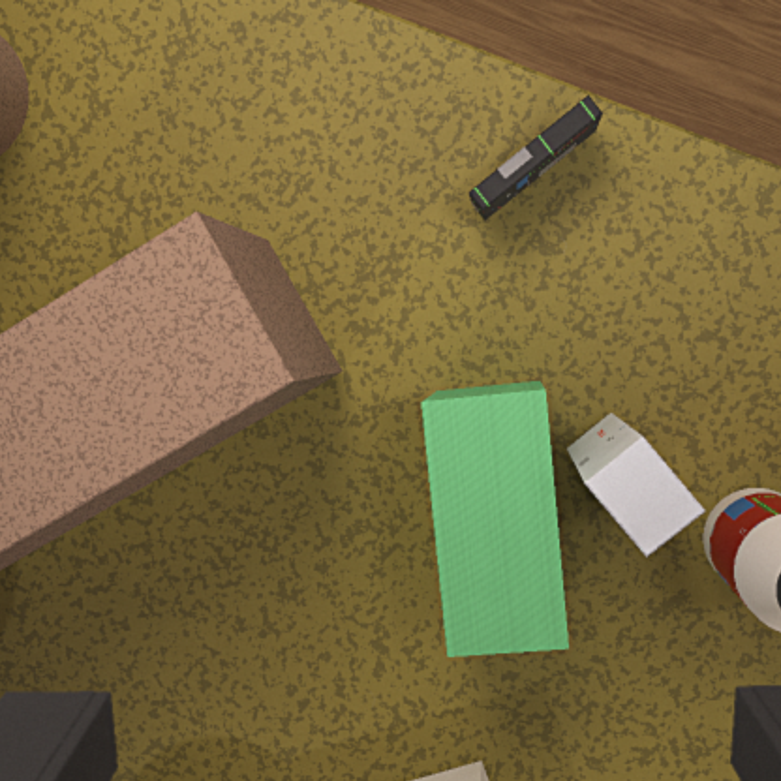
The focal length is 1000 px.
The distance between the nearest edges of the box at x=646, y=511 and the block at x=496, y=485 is 10 mm.
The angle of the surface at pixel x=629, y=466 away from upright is 89°.
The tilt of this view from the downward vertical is 7°.
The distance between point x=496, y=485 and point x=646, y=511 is 63 mm.
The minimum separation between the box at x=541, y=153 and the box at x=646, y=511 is 105 mm.
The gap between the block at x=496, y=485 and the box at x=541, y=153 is 75 mm.
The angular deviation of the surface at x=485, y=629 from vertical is 90°.
